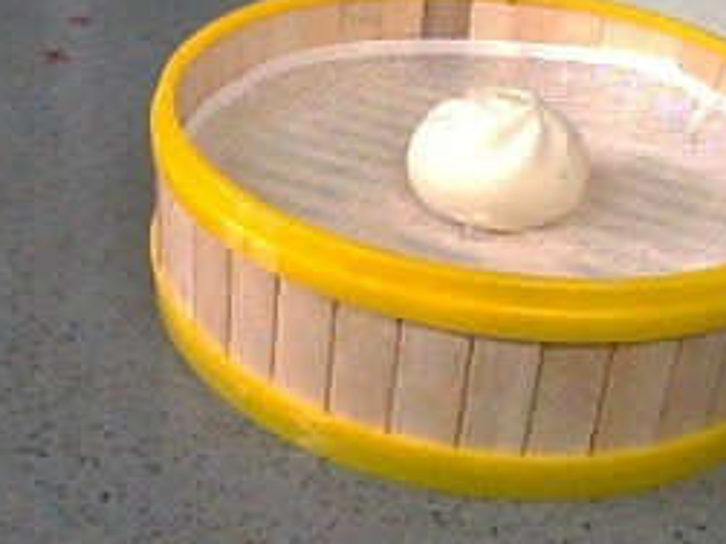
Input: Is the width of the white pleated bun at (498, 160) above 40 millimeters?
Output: Yes.
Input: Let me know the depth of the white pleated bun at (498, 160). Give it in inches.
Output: 13.8
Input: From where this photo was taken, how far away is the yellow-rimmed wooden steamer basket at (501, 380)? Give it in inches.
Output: 11.0
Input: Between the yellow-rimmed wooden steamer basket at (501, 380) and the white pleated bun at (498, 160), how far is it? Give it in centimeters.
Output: 9.3
